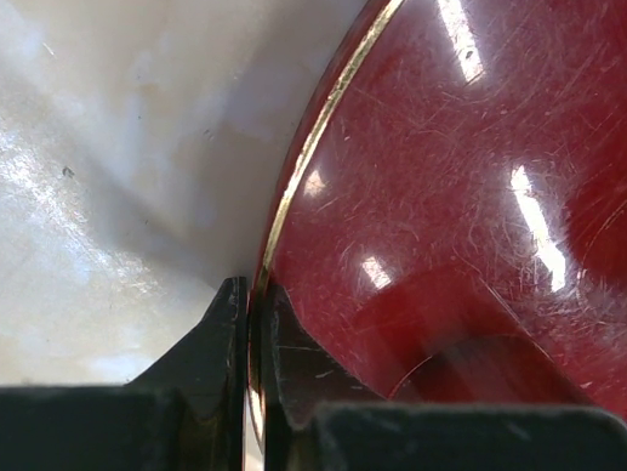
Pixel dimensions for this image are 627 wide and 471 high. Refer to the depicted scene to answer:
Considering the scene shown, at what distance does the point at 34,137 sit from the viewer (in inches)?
4.30

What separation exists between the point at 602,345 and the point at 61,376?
7.48 inches

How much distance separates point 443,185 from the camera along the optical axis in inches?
5.75

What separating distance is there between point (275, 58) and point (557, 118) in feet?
0.256

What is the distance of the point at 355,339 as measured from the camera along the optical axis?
0.551ft

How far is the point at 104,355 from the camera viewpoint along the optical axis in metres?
0.148

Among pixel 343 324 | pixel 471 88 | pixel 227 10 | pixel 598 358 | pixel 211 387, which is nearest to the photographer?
pixel 211 387

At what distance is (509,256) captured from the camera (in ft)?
0.552

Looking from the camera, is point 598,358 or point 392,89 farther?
point 598,358

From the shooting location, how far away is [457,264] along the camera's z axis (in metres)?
0.164

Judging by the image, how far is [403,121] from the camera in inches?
5.20

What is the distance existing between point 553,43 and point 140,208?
10.8 cm

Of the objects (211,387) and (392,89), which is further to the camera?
(392,89)

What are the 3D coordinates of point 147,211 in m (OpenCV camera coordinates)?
(-0.042, -0.006, 0.127)

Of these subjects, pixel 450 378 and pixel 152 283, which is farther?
pixel 450 378

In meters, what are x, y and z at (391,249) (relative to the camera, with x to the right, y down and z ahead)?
(0.021, 0.004, 0.153)

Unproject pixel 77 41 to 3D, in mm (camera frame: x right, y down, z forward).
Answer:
(-49, -40, 102)

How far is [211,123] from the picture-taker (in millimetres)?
120

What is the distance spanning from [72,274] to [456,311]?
0.118 m

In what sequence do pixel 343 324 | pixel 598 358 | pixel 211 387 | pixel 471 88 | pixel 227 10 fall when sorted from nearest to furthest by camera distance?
1. pixel 211 387
2. pixel 227 10
3. pixel 471 88
4. pixel 343 324
5. pixel 598 358

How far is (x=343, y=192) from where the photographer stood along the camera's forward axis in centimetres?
13.8

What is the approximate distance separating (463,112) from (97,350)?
11.9 cm
